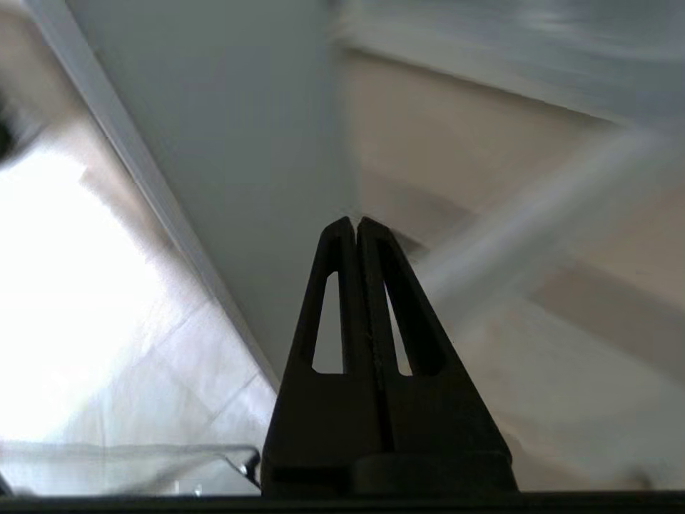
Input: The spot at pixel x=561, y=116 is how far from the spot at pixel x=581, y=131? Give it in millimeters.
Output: 28 millimeters
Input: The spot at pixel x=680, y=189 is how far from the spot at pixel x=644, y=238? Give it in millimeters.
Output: 60 millimeters
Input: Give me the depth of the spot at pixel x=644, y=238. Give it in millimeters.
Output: 404 millimeters
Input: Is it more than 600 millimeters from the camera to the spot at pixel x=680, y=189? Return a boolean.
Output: false
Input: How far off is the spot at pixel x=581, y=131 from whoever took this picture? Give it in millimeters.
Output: 478 millimeters
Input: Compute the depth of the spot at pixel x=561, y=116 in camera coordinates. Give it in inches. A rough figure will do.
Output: 19 inches
